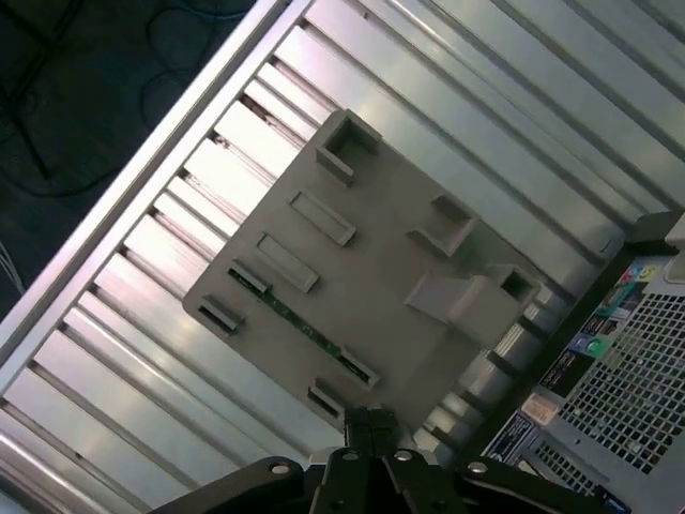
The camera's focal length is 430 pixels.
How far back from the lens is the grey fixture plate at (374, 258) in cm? Maybe 34 cm.
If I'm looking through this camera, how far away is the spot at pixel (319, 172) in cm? The spot at pixel (319, 172) sits about 34 cm away.
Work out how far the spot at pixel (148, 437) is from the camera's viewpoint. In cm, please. Close to 35 cm.
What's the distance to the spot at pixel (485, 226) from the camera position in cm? 35 cm or so.
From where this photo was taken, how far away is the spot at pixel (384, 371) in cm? About 35 cm.
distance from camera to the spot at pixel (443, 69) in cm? About 35 cm from the camera.
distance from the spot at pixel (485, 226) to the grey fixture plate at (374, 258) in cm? It's about 10 cm.
